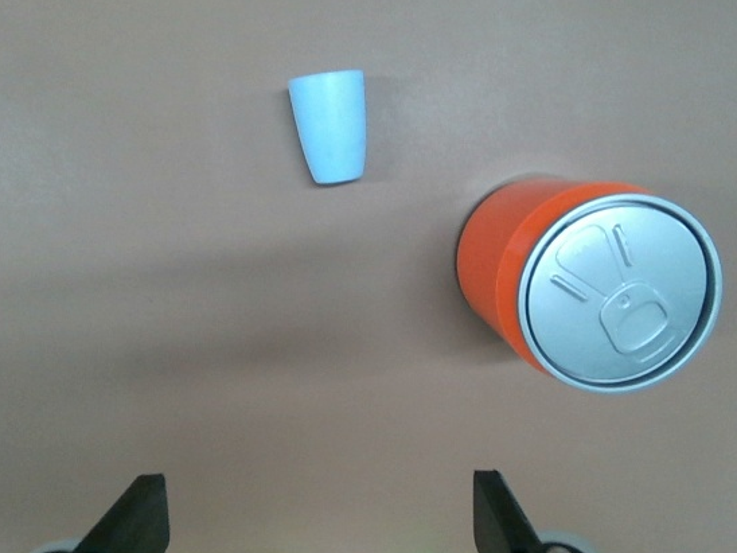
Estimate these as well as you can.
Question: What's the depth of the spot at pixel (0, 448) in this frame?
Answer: around 25.3 inches

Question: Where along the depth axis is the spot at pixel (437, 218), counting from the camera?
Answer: around 23.8 inches

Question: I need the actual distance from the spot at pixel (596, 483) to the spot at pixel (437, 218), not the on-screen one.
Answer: around 16.2 inches

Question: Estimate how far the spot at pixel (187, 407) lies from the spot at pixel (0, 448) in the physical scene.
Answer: around 9.9 inches

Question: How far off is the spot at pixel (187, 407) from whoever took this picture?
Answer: around 25.2 inches

